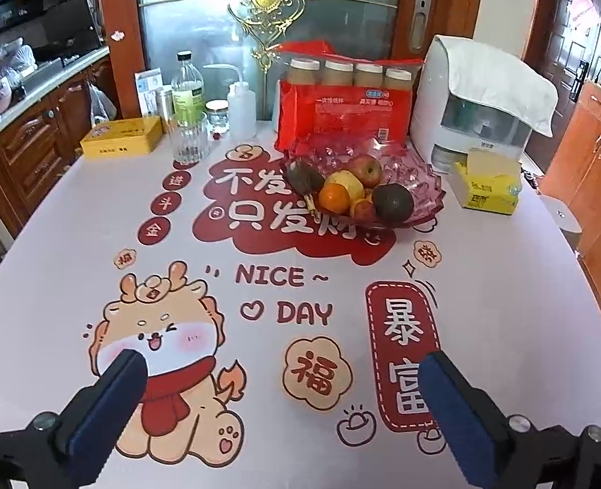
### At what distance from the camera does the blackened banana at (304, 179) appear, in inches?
17.1 in

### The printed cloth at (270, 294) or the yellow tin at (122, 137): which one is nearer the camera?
the printed cloth

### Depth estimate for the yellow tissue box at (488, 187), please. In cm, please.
55.4 cm

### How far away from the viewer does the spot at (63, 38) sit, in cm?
136.8 cm

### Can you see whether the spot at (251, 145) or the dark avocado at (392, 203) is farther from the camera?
the spot at (251, 145)

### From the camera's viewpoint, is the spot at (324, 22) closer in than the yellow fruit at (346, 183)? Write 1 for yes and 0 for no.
0

